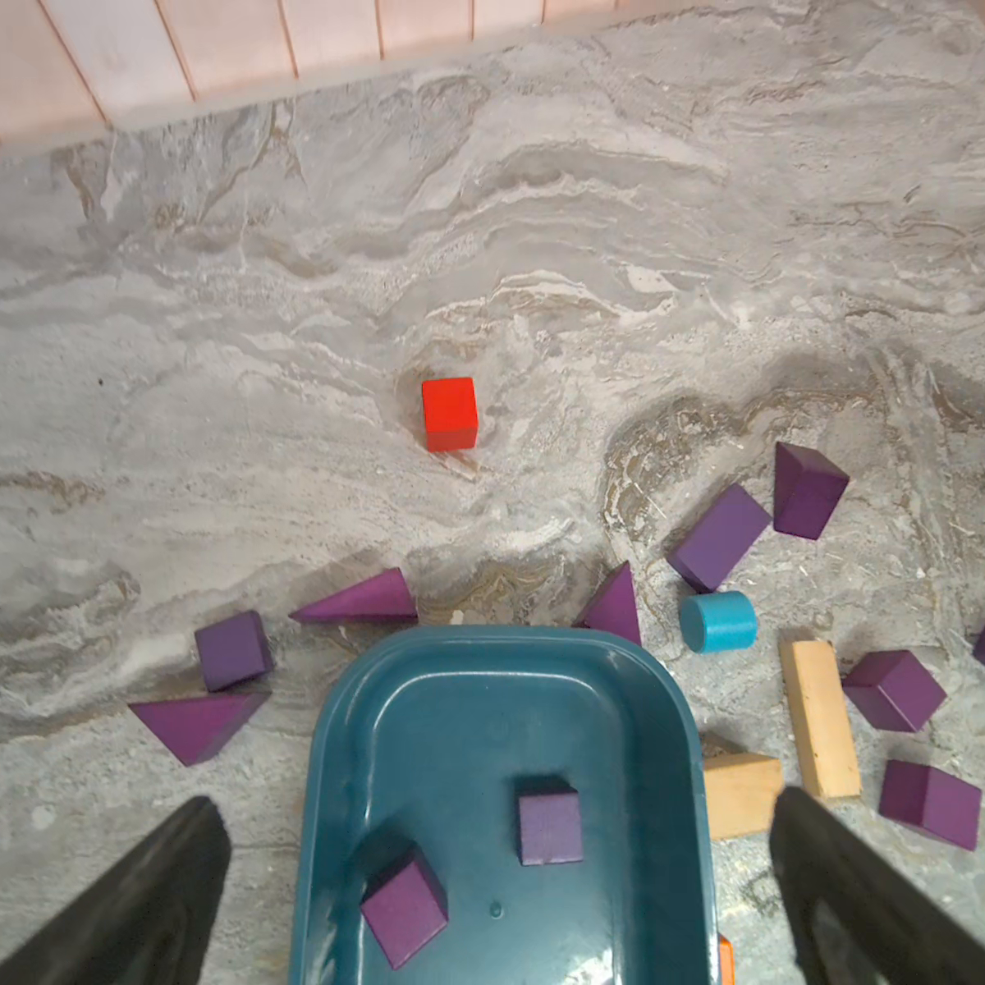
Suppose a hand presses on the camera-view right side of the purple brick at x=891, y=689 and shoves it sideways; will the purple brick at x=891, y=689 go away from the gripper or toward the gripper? toward the gripper
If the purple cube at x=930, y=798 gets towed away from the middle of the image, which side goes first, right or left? right
